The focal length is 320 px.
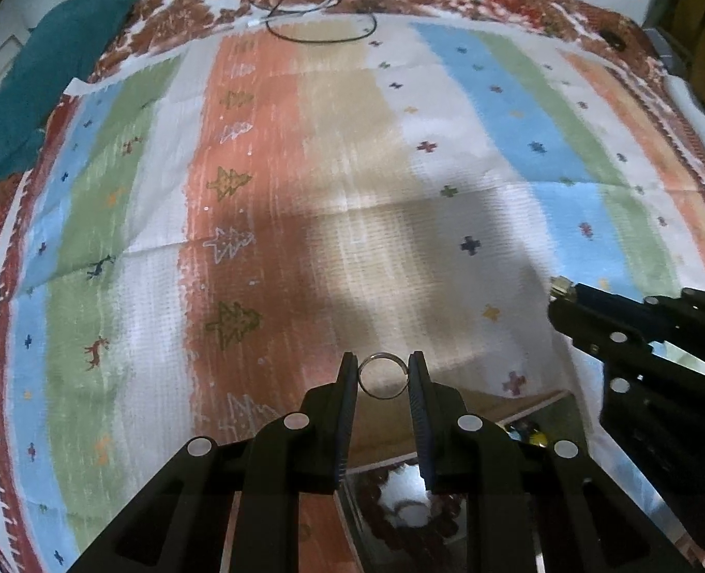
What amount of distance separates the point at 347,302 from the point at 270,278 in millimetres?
60

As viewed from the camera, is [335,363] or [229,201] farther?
[229,201]

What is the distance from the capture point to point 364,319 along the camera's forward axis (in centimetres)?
22.2

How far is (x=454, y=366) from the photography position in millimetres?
211

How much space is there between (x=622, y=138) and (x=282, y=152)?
0.514 metres

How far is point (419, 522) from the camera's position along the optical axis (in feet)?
0.544

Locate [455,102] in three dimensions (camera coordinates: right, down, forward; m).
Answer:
(0.118, -0.219, 0.316)

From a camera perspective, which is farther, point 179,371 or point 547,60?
point 547,60

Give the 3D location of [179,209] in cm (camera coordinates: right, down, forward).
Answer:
(-15.6, -6.8, 25.0)

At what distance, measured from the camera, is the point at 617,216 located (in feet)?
0.874

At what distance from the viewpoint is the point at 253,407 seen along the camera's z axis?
0.191 m

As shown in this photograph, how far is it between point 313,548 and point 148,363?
17.5 centimetres

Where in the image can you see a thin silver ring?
(382, 375)

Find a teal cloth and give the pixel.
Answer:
(51, 73)

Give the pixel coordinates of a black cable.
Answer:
(325,42)

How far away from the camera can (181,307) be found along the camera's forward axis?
0.217 m

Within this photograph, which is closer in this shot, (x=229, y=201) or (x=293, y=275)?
(x=293, y=275)

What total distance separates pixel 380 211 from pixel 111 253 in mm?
251

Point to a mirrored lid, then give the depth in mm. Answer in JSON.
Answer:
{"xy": [407, 508], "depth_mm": 170}

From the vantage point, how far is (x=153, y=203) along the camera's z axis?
254mm

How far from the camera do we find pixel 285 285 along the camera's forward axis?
0.752 feet

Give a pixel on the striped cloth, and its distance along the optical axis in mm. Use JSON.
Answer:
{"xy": [325, 150], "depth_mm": 279}
